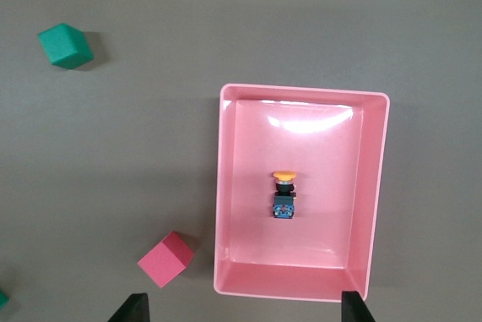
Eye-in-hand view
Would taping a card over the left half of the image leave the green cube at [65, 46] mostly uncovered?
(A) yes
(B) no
B
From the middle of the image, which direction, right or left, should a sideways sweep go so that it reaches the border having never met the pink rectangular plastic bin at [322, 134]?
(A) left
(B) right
A
